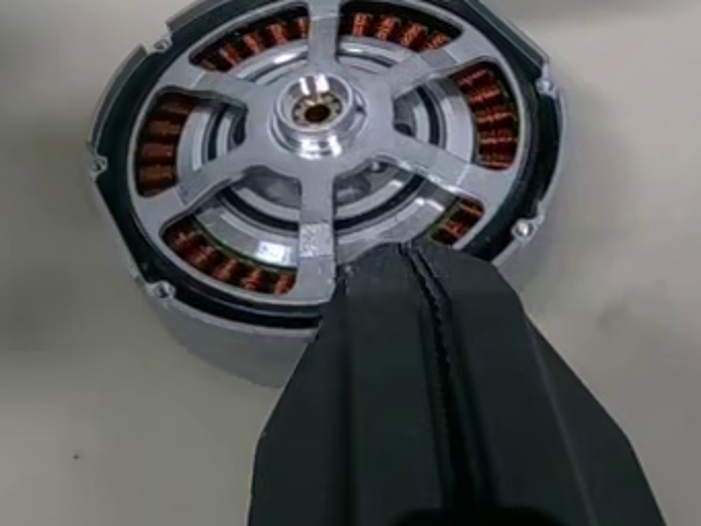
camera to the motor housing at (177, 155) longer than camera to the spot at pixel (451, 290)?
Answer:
Yes.
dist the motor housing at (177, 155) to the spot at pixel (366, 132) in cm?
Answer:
3.8
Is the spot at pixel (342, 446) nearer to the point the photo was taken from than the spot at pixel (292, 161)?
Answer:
Yes.
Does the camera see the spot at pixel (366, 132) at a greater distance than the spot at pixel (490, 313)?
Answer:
Yes.
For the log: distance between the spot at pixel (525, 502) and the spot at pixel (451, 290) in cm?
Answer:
2.4
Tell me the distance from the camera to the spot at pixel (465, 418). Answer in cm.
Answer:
6.6
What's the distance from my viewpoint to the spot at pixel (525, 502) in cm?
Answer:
6.0
